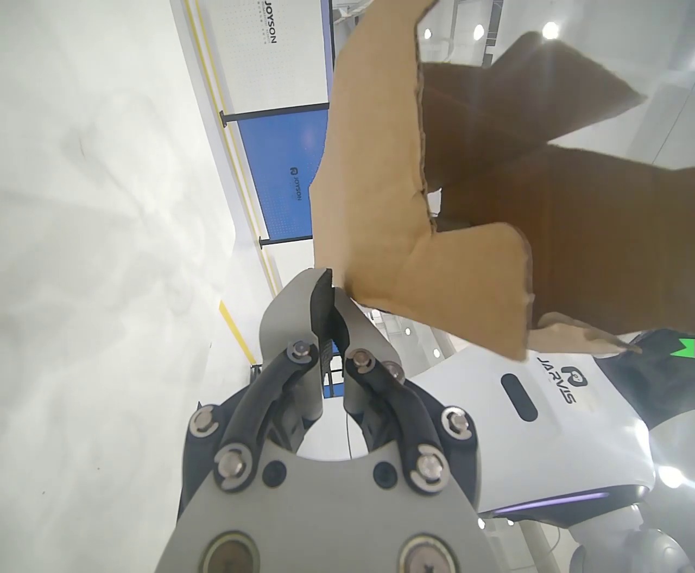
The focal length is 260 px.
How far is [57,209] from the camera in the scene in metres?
0.170

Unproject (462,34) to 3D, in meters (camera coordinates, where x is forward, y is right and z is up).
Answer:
(4.118, 2.236, 4.411)

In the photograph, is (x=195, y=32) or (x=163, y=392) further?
(x=195, y=32)

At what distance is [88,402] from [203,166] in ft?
1.374

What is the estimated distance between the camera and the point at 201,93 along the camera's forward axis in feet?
6.939

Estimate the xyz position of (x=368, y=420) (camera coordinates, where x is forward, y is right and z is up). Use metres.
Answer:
(0.084, 0.012, -0.042)

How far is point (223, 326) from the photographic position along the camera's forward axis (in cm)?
193.1

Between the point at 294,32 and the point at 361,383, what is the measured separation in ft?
9.714

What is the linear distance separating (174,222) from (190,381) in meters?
0.212

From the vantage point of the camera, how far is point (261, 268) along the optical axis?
11.116 ft

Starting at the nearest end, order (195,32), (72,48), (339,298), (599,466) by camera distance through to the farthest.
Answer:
(339,298) → (72,48) → (599,466) → (195,32)

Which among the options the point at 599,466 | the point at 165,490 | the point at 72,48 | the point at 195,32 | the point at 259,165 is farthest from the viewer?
the point at 259,165

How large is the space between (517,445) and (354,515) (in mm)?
398

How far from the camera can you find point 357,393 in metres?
0.085

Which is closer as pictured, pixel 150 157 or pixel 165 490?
pixel 165 490

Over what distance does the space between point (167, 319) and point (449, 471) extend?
0.325 metres

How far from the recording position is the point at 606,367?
376mm

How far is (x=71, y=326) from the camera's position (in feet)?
0.567

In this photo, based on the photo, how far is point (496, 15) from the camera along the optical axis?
11.554ft

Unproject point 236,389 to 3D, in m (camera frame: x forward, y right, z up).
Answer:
(1.991, -0.740, -0.759)

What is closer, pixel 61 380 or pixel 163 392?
pixel 61 380

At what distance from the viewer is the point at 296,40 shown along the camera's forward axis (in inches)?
82.30

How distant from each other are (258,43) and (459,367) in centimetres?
290.1
